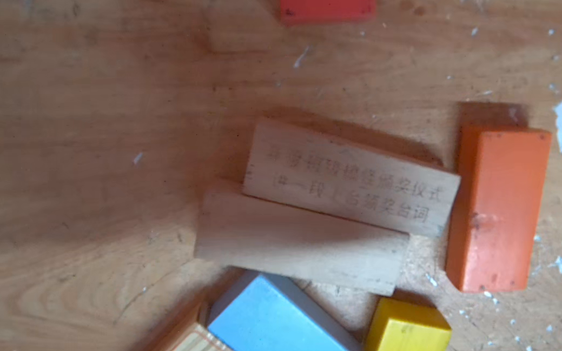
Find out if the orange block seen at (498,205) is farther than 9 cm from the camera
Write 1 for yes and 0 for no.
1

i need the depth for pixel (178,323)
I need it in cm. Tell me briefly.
Pixel (178,323) lies at roughly 15.2 cm from the camera.

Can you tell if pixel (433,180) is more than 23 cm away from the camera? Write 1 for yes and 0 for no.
0

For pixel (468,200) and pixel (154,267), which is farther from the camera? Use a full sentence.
Comparing pixel (468,200) with pixel (154,267), the object at greater depth is pixel (154,267).

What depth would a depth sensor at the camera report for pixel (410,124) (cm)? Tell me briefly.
Pixel (410,124) appears at a camera distance of 13.4 cm.

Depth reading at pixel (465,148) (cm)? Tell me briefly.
Pixel (465,148) appears at a camera distance of 13.0 cm.

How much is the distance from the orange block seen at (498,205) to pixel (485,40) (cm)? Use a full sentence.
Between the orange block seen at (498,205) and pixel (485,40), the distance is 5.8 cm.

